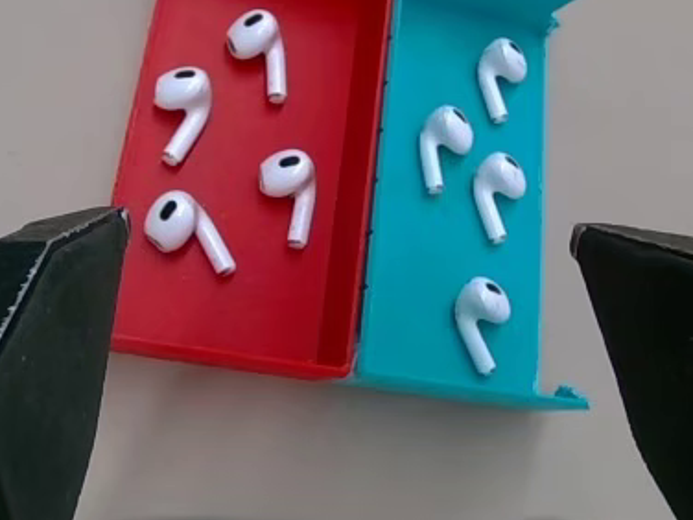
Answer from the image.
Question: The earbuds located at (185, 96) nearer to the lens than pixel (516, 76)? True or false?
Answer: True

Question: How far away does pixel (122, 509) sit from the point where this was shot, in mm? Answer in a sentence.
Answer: The distance from the camera to pixel (122, 509) is 203 mm.

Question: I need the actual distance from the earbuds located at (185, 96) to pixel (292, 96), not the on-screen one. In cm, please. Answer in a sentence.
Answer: distance from the earbuds located at (185, 96) to pixel (292, 96) is roughly 3.9 cm

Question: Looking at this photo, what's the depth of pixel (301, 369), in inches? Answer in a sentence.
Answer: Pixel (301, 369) lies at roughly 7.7 in from the camera.

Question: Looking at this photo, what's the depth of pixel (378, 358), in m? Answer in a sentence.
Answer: Pixel (378, 358) has a depth from the camera of 0.232 m.

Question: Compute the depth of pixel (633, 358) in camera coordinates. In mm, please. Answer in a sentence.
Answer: The z-distance from the camera to pixel (633, 358) is 93 mm.

